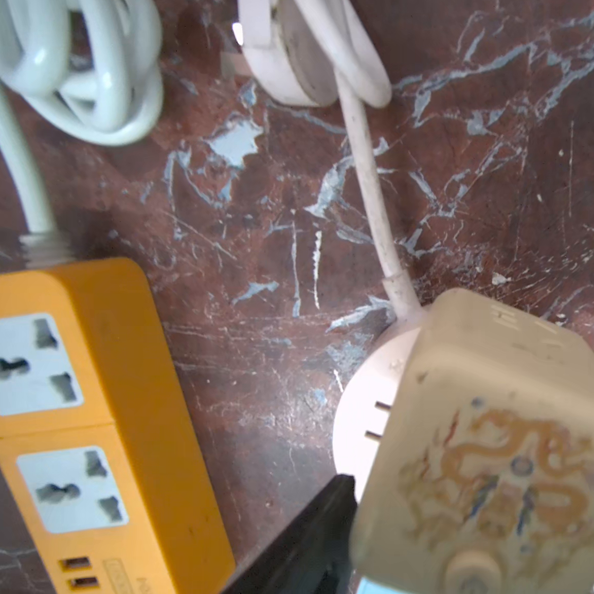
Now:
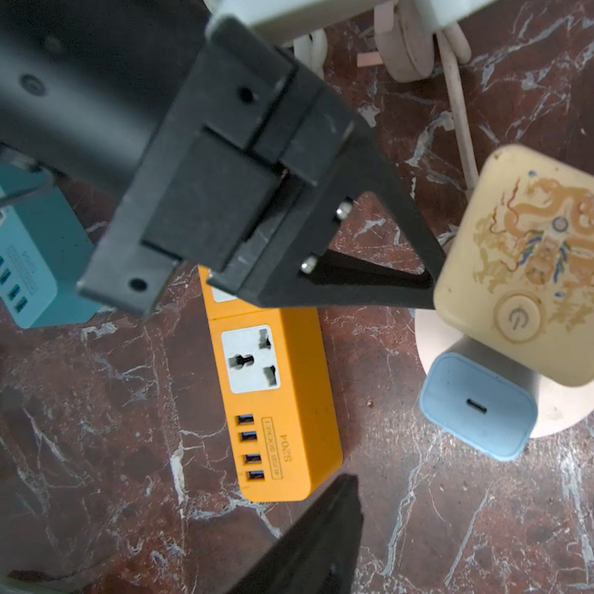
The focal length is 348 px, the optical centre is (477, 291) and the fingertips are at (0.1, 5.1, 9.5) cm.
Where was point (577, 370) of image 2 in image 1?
out of view
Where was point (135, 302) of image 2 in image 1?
out of view
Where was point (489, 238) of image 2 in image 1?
[421, 488]
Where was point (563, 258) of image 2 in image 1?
[528, 507]
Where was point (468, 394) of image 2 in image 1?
out of view
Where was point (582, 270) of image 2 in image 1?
[555, 519]
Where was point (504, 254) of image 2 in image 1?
[446, 506]
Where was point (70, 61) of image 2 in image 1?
out of view
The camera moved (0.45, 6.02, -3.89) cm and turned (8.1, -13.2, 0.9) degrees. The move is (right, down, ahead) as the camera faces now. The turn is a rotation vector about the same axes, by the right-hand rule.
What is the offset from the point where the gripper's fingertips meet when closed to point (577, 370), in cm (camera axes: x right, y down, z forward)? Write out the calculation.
Same point in image 1: out of view, so can't triangulate
Depth ~ 10.3 cm
Right of the camera ~ 2.9 cm
Down from the camera ~ 2.2 cm
Offset = (right, down, depth) - fingertips = (2.9, 2.2, 10.3) - (0.1, 5.1, 9.5) = (2.8, -2.9, 0.8) cm
Would the fingertips close on that exact spot? no
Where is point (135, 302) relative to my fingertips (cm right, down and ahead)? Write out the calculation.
Same point in image 1: out of view, so can't triangulate
Depth ~ 7.7 cm
Right of the camera = (x - centre x) * depth / focal length = (135 - 477) * 7.7 / 348 = -7.6 cm
Down from the camera = (y - centre y) * depth / focal length = (302 - 291) * 7.7 / 348 = 0.2 cm
Offset = (right, down, depth) - fingertips = (-7.6, 0.2, 7.7) - (0.1, 5.1, 9.5) = (-7.7, -4.9, -1.8) cm
Would the fingertips close on that exact spot? no
